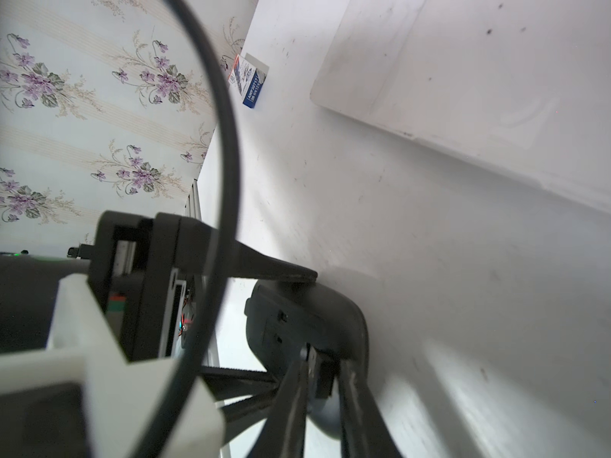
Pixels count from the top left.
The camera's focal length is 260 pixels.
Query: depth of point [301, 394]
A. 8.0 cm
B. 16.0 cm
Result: A
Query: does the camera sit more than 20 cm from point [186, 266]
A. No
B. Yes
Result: A
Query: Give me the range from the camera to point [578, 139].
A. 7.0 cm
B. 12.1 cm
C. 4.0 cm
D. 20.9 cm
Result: A
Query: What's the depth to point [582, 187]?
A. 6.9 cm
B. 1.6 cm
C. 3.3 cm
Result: A
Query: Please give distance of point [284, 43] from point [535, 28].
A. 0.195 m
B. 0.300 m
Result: B
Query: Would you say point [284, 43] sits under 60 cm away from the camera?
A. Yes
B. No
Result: A
